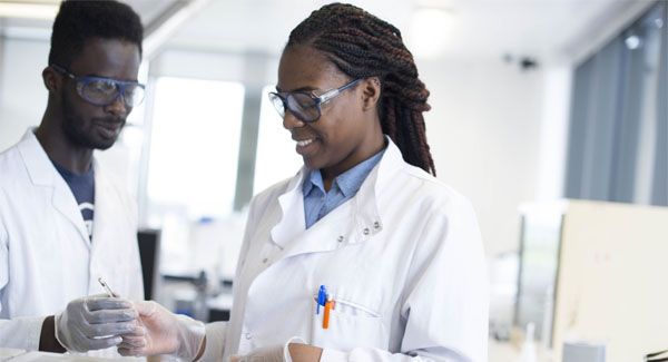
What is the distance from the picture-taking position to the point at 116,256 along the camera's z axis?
1.45 meters

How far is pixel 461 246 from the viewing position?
3.47 ft

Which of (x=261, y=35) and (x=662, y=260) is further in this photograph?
(x=261, y=35)

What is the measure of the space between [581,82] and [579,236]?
3.87 metres

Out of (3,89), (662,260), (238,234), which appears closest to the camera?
(3,89)

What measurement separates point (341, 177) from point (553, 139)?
5335 millimetres

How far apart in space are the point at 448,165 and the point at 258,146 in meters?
1.79

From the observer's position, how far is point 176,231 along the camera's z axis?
4.54m

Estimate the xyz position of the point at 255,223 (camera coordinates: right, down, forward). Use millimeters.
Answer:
(-160, 86, 1366)

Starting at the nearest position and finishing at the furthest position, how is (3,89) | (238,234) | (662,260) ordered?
(3,89), (662,260), (238,234)

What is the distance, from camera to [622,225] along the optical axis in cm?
230

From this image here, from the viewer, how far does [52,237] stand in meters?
1.26

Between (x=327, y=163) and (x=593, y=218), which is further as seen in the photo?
(x=593, y=218)

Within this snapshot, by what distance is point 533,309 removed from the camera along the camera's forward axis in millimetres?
2814

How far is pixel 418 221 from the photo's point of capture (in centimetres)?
110

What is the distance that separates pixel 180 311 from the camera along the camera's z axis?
3365mm

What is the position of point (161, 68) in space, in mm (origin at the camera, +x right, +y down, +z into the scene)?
(-1617, -1057, 6316)

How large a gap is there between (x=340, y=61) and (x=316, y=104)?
0.08m

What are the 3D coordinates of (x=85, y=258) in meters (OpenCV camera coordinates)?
(-0.50, 0.16, 1.35)

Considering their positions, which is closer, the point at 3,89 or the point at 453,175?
the point at 3,89

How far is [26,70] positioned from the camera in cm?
116

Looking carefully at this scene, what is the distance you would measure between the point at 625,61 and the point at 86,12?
4408 mm

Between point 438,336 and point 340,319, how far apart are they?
16cm
